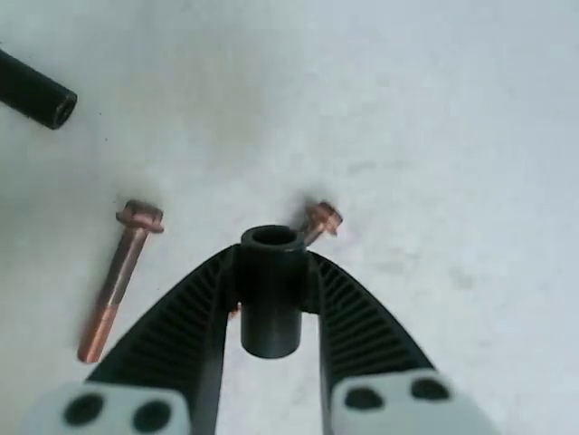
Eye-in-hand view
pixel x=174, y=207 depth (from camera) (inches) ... 7
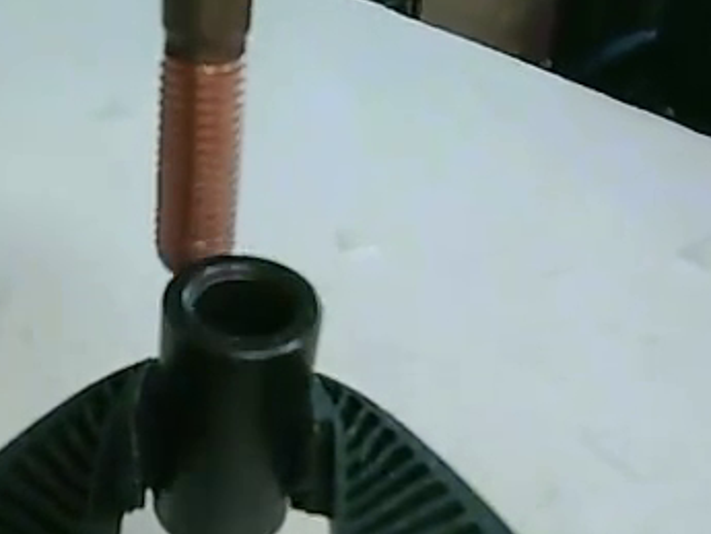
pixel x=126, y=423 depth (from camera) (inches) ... 5
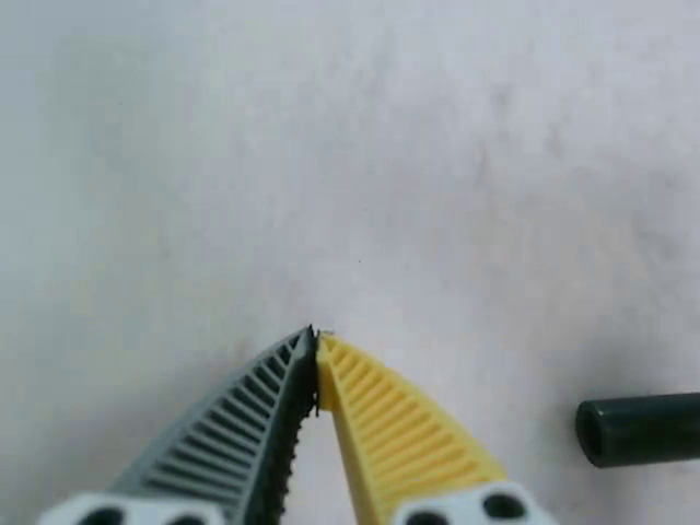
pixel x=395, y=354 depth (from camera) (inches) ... 6
